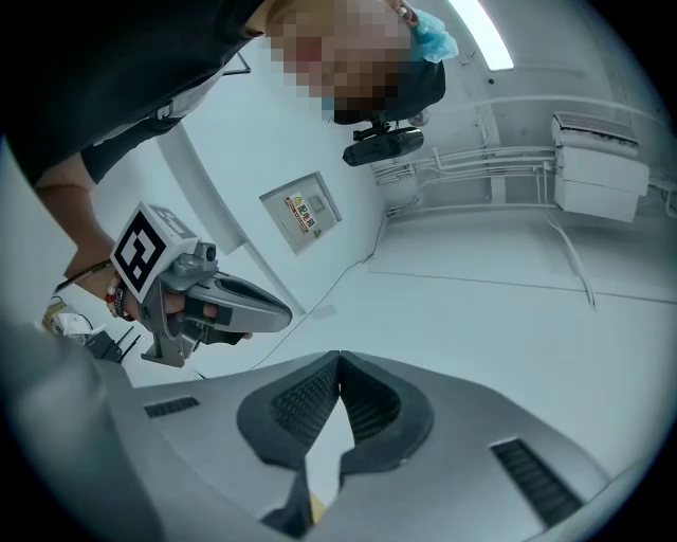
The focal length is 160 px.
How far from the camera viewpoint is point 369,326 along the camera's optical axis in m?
1.00

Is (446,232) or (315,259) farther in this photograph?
(446,232)

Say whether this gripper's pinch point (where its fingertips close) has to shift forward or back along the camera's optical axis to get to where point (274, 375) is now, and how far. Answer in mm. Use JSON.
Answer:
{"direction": "back", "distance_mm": 39}

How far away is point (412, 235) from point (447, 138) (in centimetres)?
110.5

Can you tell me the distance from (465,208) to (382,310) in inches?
54.76

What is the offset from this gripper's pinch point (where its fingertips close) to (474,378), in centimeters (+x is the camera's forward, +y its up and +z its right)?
(38.1, -40.3, 58.2)

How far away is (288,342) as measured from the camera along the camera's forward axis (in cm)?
116.0

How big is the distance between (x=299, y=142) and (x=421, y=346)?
1612 millimetres

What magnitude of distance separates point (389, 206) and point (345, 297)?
4.333 ft

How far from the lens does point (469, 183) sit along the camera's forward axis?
4.092ft

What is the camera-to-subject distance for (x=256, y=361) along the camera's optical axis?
95.8 cm

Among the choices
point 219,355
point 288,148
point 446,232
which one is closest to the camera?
point 219,355

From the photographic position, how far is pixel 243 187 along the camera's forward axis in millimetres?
812

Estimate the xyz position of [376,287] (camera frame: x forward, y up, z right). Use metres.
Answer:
(1.274, -0.122, 0.289)

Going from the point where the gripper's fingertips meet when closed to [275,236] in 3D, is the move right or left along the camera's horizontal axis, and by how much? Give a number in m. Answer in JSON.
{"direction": "left", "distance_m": 0.420}

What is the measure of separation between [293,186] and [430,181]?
1.38m

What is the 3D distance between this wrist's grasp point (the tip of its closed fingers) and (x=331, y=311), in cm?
117.0

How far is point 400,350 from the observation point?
2.541ft

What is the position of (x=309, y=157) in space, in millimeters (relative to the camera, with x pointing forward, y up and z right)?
(1103, 920, -248)

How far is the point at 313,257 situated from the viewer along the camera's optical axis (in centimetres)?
121.6

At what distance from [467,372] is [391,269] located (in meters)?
0.96

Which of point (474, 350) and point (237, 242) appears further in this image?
point (237, 242)

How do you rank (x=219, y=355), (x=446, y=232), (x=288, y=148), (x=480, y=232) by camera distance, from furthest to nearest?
1. (x=446, y=232)
2. (x=480, y=232)
3. (x=288, y=148)
4. (x=219, y=355)

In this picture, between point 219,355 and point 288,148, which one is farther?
point 288,148

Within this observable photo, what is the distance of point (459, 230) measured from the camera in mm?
1349

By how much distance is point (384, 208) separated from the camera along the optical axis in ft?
6.14

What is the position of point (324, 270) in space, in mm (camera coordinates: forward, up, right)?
(1291, 15, -132)
